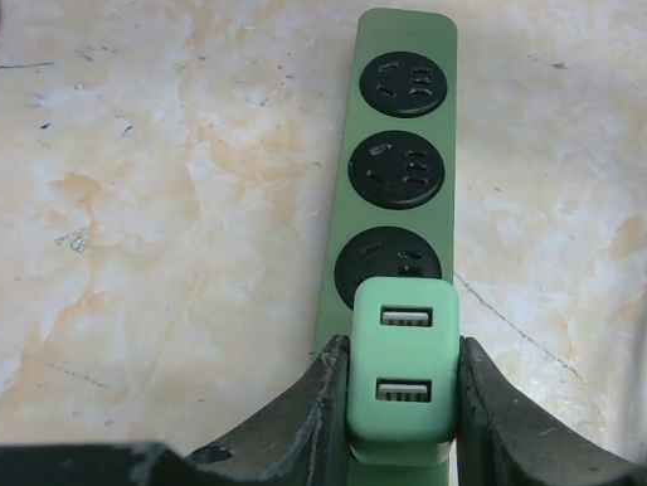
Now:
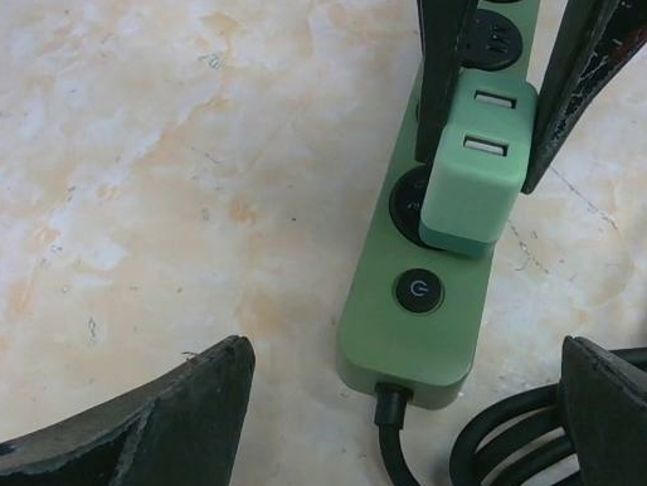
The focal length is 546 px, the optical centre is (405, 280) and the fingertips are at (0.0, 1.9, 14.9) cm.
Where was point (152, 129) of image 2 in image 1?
[9, 352]
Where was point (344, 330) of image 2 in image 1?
out of view
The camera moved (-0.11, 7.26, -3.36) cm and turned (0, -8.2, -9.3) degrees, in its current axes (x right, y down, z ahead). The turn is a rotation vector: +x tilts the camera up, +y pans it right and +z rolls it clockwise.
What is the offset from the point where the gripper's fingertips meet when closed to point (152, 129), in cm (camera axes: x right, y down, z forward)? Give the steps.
In image 1: (9, 352)
Lens distortion: small
Without the rotation = (9, 352) rotated by (0, 8.2, 9.3) degrees = (112, 292)
Disparity in y = 292 − 129 = 163 px
Pixels from centre = 292 − 280 = 12 px
Depth = (focal length × move down − pixels from centre × move ahead) ÷ disparity = (546 × 7.26 − 12 × (-3.36)) ÷ 163 = (3963.96 − (-40.32)) ÷ 163 = 4004.28 ÷ 163 = 24.6 cm
Right of the camera = (x − centre x) × depth ÷ focal length = (152 − 405) × 24.6 ÷ 546 = -11.4 cm
Down from the camera = (y − centre y) × depth ÷ focal length = (129 − 280) × 24.6 ÷ 546 = -6.8 cm
Offset = (right, down, depth) − fingertips = (-11.4, -6.8, 24.6) − (0.0, 1.9, 14.9) = (-11.4, -8.7, 9.7) cm
Would closing now pinch that exact spot? no
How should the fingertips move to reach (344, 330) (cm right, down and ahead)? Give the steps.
In image 1: out of view, so can't triangulate
Estimated depth ≈ 17.7 cm
Right of the camera = (x − centre x) × depth ÷ focal length = (344 − 405) × 17.7 ÷ 546 = -2.0 cm
Down from the camera = (y − centre y) × depth ÷ focal length = (330 − 280) × 17.7 ÷ 546 = 1.6 cm
Offset = (right, down, depth) − fingertips = (-2.0, 1.6, 17.7) − (0.0, 1.9, 14.9) = (-2.0, -0.3, 2.8) cm
Would closing now pinch that exact spot? no
